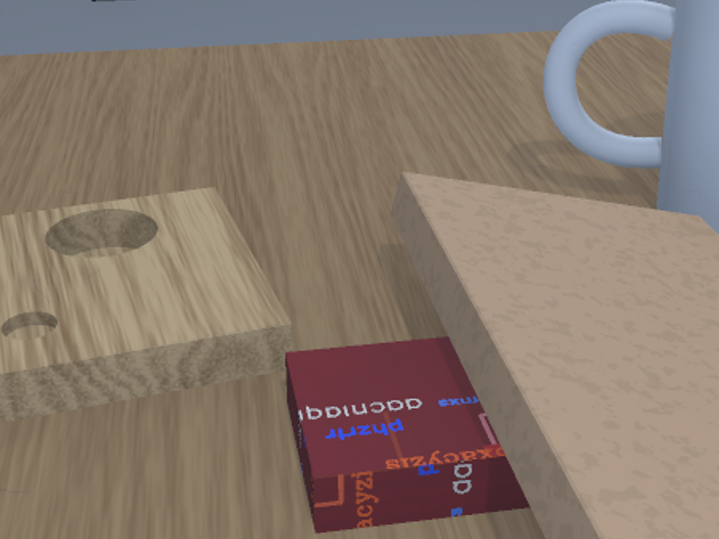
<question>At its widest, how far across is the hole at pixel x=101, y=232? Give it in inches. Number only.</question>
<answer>1.2</answer>
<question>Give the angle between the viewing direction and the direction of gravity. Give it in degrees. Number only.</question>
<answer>62</answer>
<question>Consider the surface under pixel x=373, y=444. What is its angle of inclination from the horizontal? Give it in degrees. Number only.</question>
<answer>0</answer>
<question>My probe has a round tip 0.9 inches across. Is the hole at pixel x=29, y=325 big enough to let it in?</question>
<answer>No.</answer>
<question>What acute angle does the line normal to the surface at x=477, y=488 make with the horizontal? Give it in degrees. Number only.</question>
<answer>0</answer>
